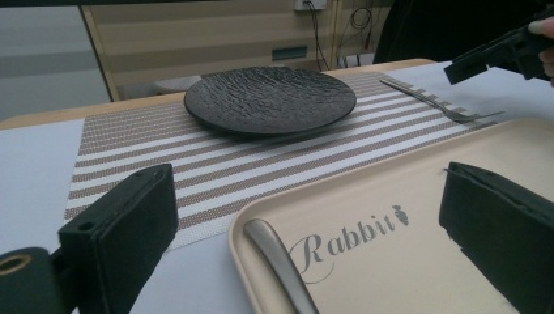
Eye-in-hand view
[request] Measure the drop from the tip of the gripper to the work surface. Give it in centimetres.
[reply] Approximately 8.2 centimetres.
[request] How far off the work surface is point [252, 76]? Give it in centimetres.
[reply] Approximately 2.1 centimetres.
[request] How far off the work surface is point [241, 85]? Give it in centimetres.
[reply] Approximately 1.6 centimetres.
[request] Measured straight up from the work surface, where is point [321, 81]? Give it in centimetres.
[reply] Approximately 2.2 centimetres.
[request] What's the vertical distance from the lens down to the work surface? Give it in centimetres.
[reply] Approximately 15.1 centimetres.
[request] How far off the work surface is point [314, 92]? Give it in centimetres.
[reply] Approximately 1.6 centimetres.
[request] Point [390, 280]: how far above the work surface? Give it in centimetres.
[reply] Approximately 0.0 centimetres.
